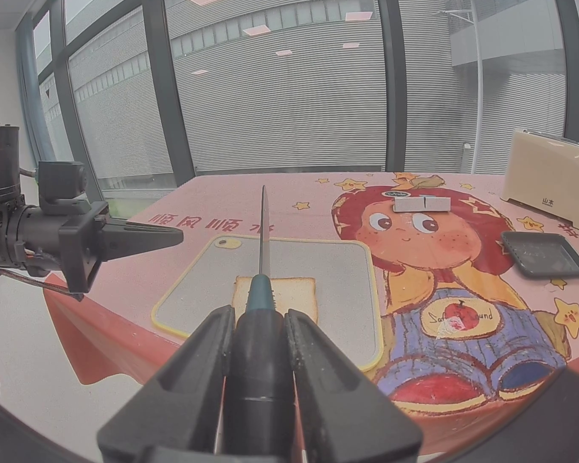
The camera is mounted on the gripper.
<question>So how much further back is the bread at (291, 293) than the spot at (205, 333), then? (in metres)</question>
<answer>0.174</answer>
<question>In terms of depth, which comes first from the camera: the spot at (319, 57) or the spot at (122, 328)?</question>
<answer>spot at (122, 328)</answer>
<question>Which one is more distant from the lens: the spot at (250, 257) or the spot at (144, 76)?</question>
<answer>spot at (144, 76)</answer>
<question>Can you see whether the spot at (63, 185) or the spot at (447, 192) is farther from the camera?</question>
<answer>spot at (447, 192)</answer>
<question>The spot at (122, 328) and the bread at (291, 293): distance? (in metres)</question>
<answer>0.207</answer>
